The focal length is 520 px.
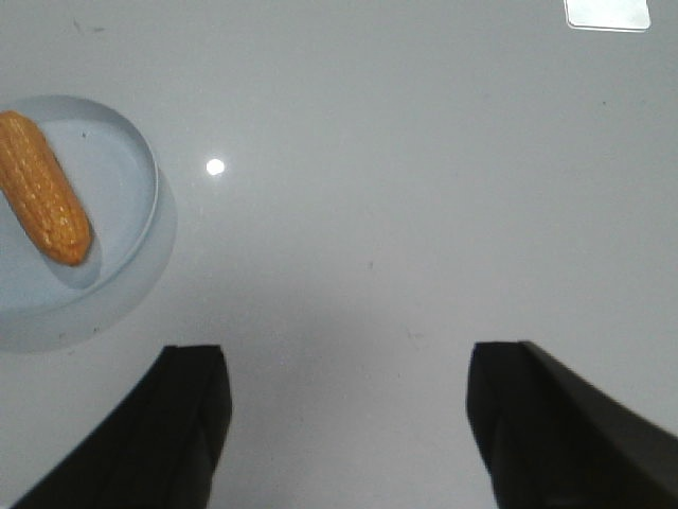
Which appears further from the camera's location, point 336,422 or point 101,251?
point 101,251

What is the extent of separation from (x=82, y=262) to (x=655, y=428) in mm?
390

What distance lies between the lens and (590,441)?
0.078 meters

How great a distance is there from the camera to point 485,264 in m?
0.393

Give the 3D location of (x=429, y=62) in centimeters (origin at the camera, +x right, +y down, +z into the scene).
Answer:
(8.4, -16.0, 46.6)

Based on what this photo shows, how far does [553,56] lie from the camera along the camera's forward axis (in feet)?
1.541

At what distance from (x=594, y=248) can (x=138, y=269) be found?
1.127ft

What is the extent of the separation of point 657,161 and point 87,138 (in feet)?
1.527

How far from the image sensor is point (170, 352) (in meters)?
0.107

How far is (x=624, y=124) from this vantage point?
44.3cm

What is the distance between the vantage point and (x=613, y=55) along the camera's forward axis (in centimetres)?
47.1

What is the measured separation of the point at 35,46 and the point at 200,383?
0.485 metres

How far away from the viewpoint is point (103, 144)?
0.427m

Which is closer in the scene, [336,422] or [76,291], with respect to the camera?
[336,422]

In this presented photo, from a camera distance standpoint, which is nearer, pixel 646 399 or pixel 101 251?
pixel 646 399

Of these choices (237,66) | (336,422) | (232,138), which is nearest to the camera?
(336,422)

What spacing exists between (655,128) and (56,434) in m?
0.511

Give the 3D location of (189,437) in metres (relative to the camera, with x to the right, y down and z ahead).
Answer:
(-0.023, 0.031, 0.083)

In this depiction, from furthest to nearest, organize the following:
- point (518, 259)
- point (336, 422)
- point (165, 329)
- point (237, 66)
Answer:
point (237, 66) > point (518, 259) > point (165, 329) > point (336, 422)

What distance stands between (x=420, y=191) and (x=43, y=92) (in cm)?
32.8

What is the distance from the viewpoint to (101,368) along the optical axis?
0.360 m

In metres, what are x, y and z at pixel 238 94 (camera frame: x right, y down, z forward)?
(-0.083, -0.126, 0.449)

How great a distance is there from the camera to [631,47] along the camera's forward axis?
47.5 cm
